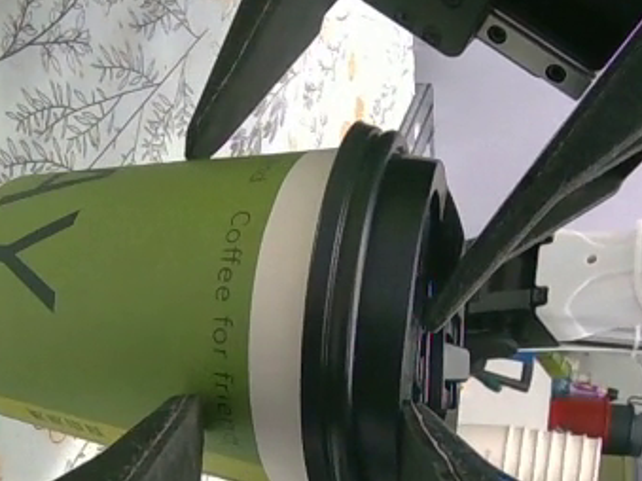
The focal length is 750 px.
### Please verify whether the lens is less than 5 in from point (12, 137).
No.

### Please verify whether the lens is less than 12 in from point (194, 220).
Yes.

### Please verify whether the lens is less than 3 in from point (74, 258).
No.

